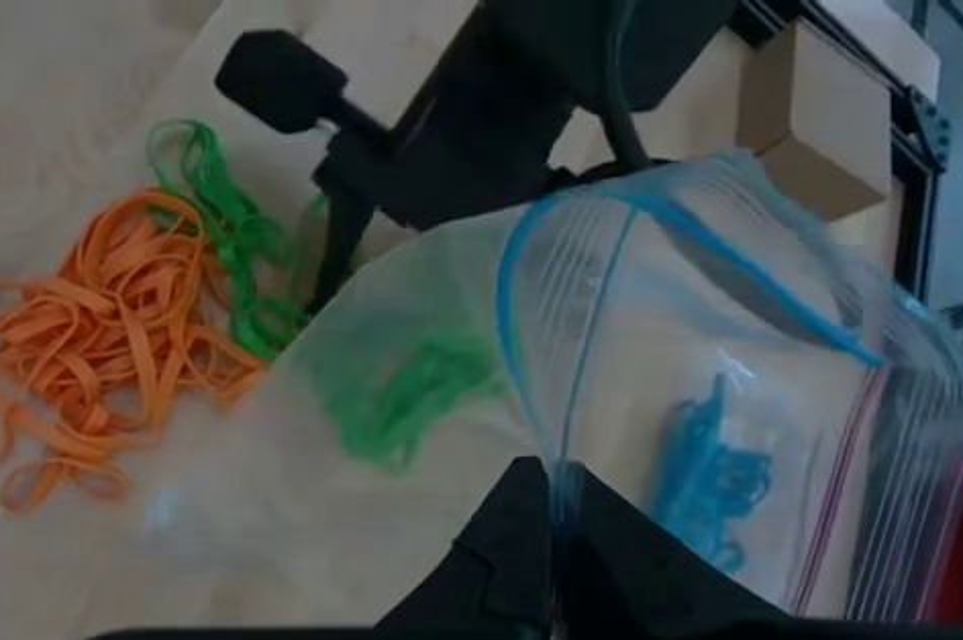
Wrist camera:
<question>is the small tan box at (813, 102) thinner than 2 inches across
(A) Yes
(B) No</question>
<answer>B</answer>
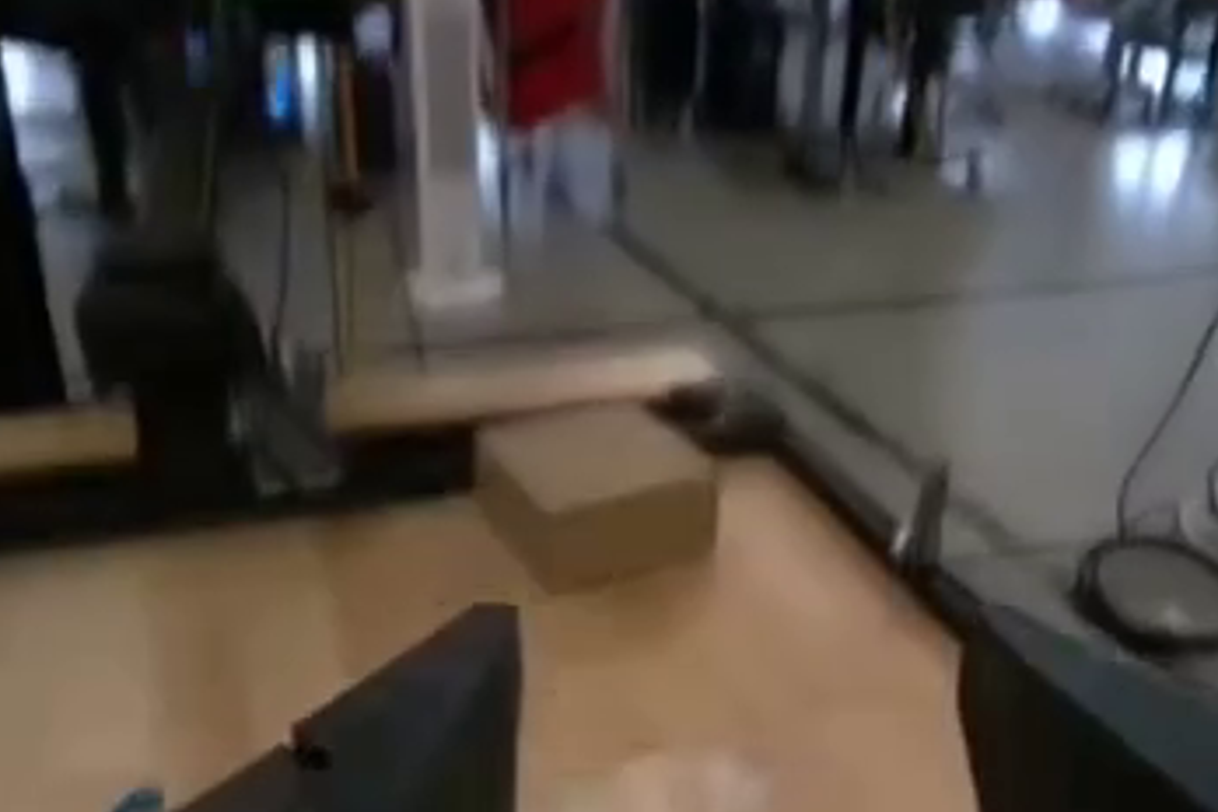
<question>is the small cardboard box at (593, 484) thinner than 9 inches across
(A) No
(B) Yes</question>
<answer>B</answer>
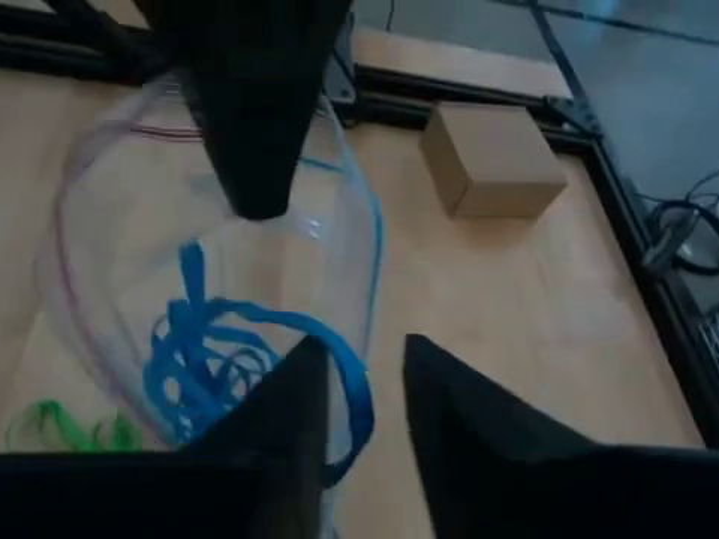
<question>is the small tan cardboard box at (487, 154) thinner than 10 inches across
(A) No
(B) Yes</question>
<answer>B</answer>
